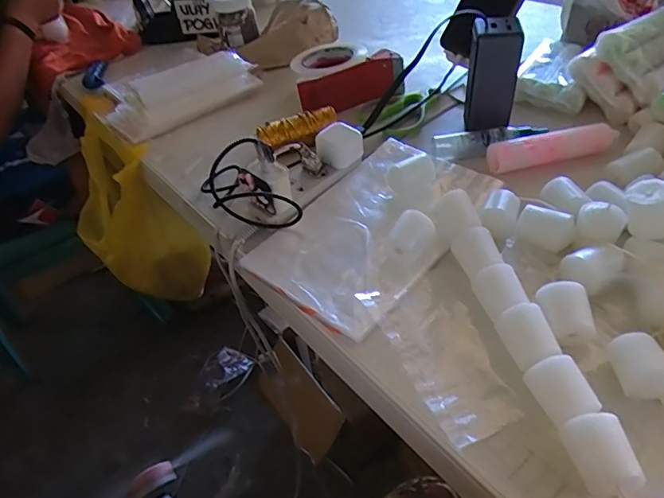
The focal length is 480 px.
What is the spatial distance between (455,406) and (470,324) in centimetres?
9.3

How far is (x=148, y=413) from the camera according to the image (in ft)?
4.085

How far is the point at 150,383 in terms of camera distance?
1299 millimetres

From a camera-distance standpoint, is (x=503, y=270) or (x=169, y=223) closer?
(x=503, y=270)

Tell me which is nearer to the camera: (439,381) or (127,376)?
(439,381)

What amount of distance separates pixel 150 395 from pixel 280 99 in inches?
34.62

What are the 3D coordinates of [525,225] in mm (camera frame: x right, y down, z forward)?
(187, -23, 468)

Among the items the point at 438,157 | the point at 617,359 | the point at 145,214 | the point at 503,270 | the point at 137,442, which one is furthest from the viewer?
the point at 137,442

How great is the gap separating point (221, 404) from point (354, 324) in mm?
919

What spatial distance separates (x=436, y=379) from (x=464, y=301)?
3.83 inches

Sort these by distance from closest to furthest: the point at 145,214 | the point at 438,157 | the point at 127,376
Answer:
the point at 438,157, the point at 145,214, the point at 127,376

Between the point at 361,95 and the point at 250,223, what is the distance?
11.87 inches

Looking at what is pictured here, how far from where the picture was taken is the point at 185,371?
1.316m

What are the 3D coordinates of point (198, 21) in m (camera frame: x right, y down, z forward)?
(-0.296, -0.505, 1.075)

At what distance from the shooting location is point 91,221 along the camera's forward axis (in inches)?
36.12

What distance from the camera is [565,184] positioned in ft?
1.589

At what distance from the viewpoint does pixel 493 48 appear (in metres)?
0.540

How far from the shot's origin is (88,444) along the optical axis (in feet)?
3.921

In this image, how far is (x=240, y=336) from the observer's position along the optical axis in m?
1.356

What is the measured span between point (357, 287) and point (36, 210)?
2.947 feet

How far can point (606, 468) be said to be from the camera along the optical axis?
0.293 meters

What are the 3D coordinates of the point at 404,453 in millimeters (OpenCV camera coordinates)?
(143, 406, 958)

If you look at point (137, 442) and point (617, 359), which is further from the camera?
point (137, 442)
